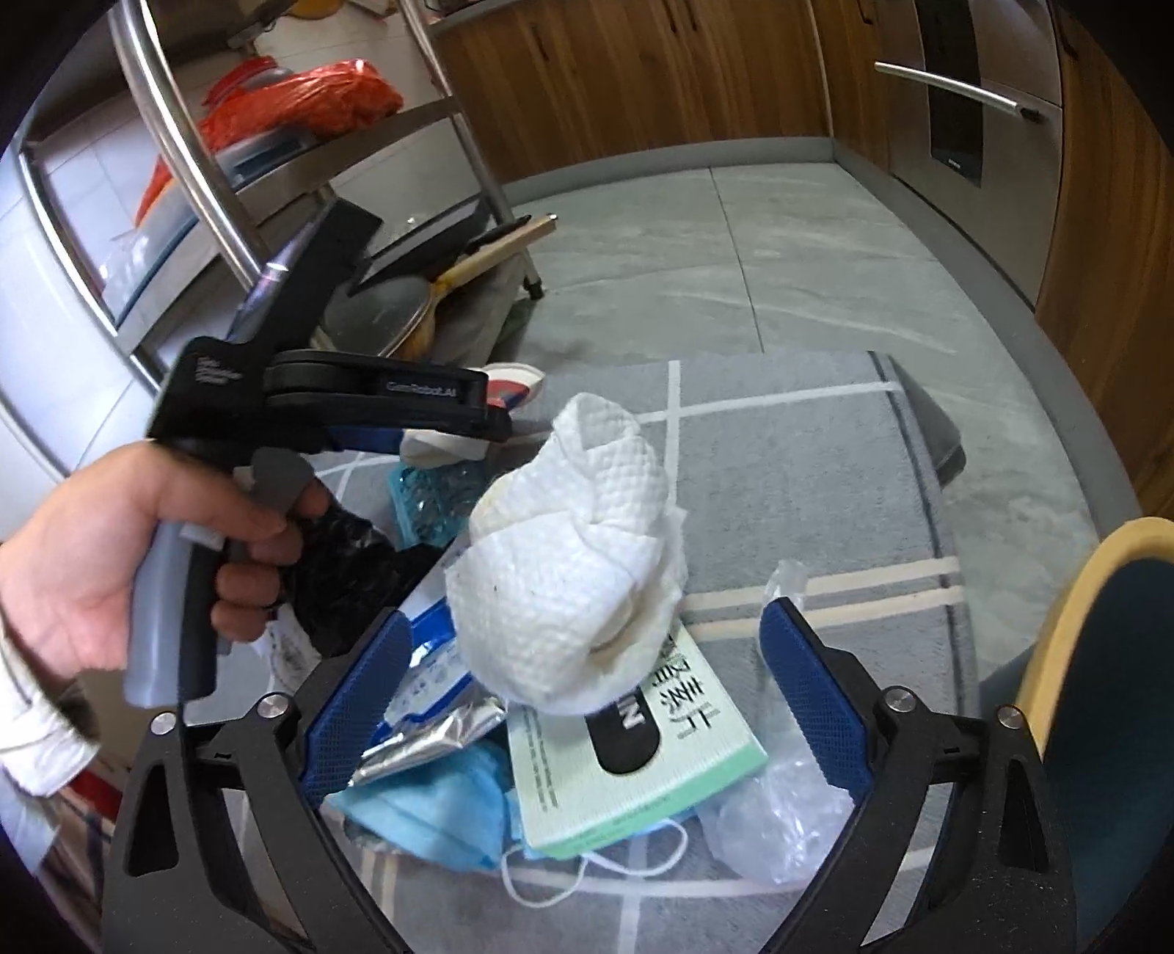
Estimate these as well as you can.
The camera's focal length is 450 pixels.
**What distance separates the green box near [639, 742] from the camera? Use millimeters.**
roughly 109 millimeters

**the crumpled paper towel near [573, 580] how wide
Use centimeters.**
roughly 8.5 centimeters

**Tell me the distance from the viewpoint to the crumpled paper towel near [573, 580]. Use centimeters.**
roughly 11.5 centimeters

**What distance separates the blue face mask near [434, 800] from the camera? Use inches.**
roughly 4.8 inches

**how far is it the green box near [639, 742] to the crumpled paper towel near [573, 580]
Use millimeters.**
roughly 49 millimeters

